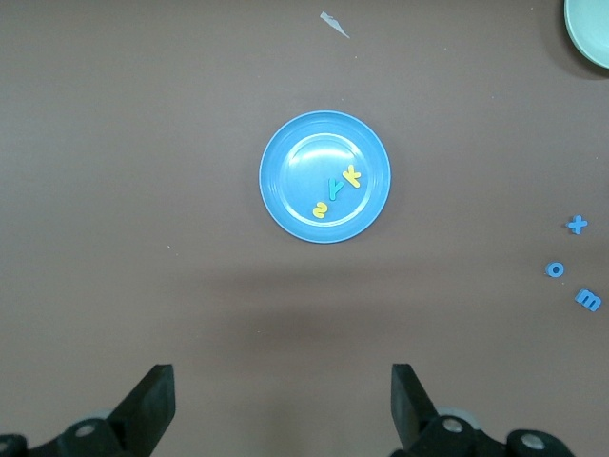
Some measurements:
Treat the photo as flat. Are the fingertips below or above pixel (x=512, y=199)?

below

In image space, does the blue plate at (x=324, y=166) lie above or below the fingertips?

above

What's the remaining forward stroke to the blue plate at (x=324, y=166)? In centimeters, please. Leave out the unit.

41.6

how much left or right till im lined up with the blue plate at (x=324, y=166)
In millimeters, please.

right: 36

